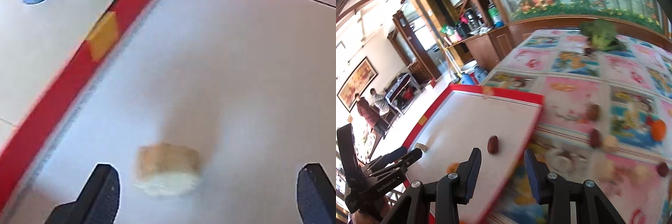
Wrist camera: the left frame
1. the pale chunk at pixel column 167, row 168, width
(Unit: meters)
About 0.028 metres.
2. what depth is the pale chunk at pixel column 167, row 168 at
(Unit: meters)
About 0.145 metres.
